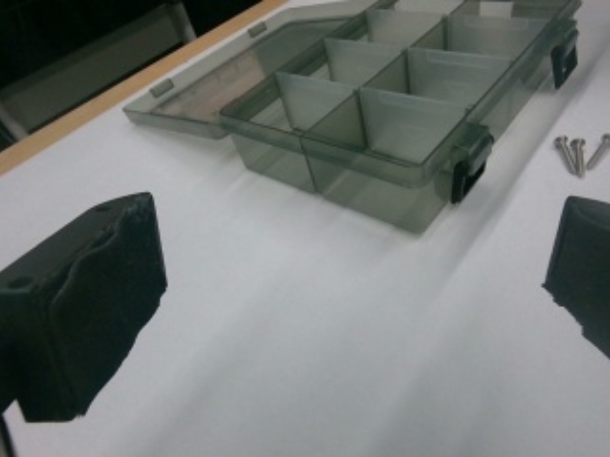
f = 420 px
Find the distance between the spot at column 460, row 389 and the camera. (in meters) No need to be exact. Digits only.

0.14

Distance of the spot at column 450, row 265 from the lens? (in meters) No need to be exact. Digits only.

0.18

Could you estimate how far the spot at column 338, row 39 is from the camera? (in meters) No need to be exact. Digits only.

0.29

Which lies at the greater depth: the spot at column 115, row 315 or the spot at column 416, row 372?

spot at column 416, row 372

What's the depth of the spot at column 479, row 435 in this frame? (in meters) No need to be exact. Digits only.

0.13

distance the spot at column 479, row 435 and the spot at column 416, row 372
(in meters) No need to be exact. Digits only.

0.03

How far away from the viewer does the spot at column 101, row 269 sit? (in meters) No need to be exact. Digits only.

0.07

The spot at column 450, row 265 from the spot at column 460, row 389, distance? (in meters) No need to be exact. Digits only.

0.06

